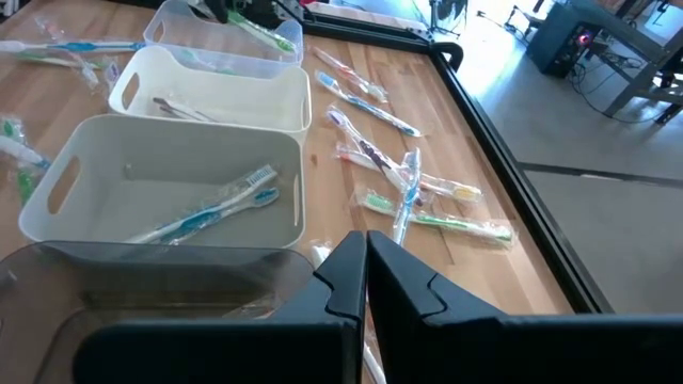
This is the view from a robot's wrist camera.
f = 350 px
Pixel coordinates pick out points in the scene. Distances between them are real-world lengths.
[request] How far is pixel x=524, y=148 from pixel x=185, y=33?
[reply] 221.4 cm or so.
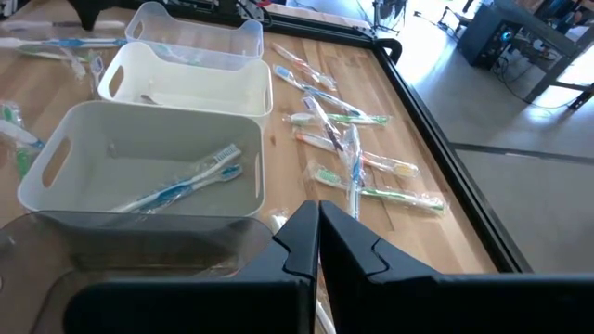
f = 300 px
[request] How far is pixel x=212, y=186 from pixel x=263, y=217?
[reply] 7.2 cm or so.
